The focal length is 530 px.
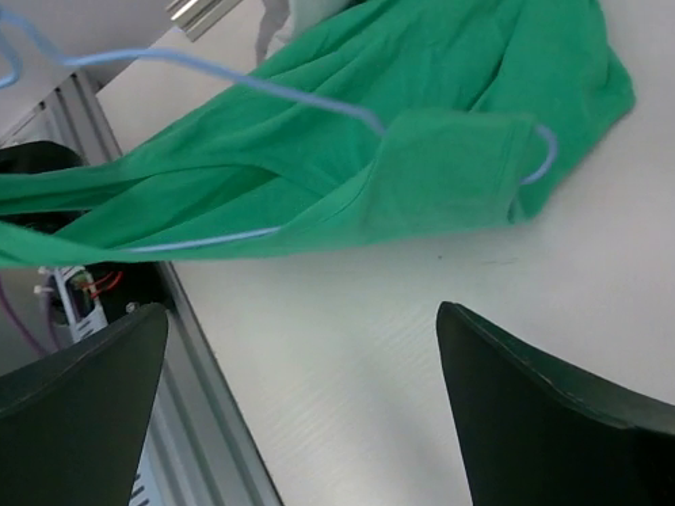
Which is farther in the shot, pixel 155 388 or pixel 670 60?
pixel 670 60

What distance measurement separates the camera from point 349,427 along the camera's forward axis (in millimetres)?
387

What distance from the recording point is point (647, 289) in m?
0.352

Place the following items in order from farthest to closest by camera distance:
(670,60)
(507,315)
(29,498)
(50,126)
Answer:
(50,126) > (670,60) > (507,315) > (29,498)

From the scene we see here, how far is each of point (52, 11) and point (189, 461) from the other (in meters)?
0.551

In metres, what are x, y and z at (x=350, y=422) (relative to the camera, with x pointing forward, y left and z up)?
(0.389, -0.009, -0.125)

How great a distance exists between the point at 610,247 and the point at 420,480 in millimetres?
204

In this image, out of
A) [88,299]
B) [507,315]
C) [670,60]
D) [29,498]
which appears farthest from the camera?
[88,299]

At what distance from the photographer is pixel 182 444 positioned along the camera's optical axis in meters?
0.428

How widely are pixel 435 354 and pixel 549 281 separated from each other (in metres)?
0.094

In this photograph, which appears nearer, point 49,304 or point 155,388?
point 155,388

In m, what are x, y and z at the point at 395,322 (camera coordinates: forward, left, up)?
(0.405, -0.043, -0.052)

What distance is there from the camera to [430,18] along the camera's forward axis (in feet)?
1.327

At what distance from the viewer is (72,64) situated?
2.174 feet

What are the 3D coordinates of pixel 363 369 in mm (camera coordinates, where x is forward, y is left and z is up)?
(400, -19, -88)

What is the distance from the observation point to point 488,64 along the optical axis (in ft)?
1.379

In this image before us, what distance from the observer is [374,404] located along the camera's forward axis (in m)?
0.387

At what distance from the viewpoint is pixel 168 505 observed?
1.352 feet

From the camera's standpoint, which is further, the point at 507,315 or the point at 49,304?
the point at 49,304

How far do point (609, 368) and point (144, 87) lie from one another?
567 millimetres

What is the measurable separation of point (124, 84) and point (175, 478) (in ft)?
1.557

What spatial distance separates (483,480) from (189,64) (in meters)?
0.583

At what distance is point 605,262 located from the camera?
368 millimetres
